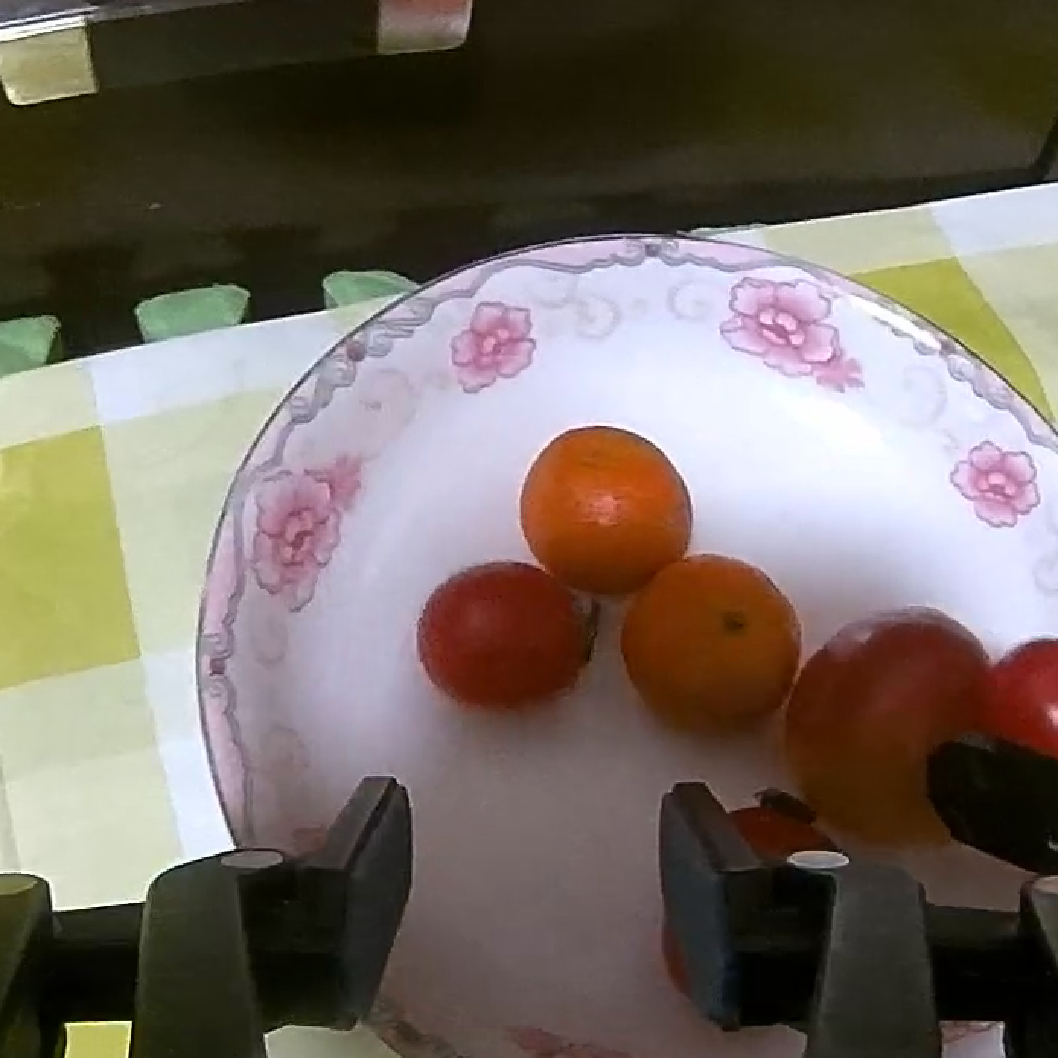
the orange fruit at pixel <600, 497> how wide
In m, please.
Around 0.030 meters, I'd say.
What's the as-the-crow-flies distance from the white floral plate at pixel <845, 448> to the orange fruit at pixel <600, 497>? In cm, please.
Roughly 6.7 centimeters.
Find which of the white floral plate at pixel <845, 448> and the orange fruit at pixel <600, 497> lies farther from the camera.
The white floral plate, by depth.
